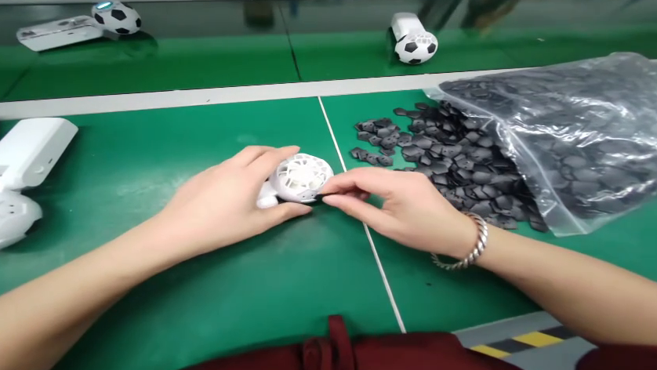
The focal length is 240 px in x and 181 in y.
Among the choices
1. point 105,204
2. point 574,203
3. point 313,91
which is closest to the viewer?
point 105,204

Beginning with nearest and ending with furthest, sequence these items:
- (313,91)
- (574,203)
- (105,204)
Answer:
(105,204)
(574,203)
(313,91)

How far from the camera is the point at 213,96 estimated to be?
30.4 cm

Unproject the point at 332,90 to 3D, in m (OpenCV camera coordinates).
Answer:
(0.007, -0.184, 0.329)

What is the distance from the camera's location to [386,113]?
0.330 meters

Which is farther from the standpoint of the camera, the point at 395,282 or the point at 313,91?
the point at 313,91

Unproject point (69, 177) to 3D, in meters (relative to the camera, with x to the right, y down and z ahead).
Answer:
(-0.286, -0.009, 0.253)

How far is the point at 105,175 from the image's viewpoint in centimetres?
25.7

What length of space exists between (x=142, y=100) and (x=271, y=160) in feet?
0.850

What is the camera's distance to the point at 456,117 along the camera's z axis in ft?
1.036

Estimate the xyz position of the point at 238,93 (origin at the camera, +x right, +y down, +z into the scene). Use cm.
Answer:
(-12.8, -17.3, 31.2)

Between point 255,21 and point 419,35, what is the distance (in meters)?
1.578

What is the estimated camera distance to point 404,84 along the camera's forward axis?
333 mm

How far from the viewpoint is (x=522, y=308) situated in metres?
0.270

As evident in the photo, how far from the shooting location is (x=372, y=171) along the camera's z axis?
0.633 ft

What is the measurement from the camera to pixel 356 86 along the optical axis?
0.332 meters

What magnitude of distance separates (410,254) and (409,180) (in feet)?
0.404

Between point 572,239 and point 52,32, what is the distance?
758 millimetres

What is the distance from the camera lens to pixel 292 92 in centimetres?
32.2

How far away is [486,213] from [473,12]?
251.0 cm

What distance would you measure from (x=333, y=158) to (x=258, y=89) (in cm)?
17.8

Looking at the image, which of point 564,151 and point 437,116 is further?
point 437,116
